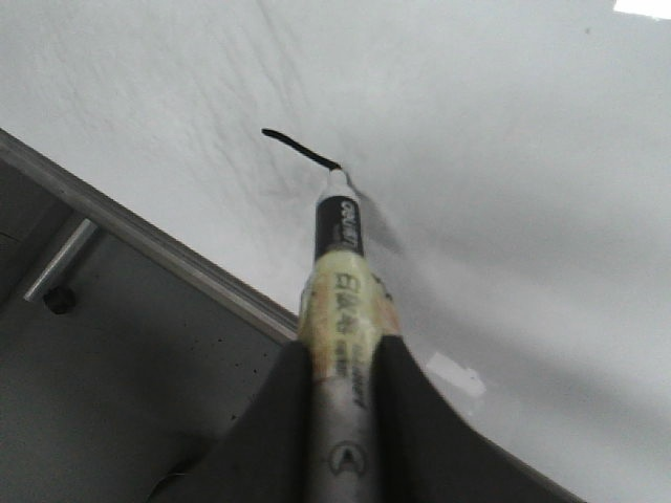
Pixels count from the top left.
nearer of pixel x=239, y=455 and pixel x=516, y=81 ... Pixel x=239, y=455
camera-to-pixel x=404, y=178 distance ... 17.1 cm
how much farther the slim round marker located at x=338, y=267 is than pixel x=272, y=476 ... 6.4 cm
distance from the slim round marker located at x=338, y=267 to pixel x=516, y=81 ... 7.0 cm
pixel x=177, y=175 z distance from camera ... 23.1 cm
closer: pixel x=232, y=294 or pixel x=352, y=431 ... Pixel x=352, y=431
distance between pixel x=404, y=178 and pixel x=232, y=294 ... 11.4 cm
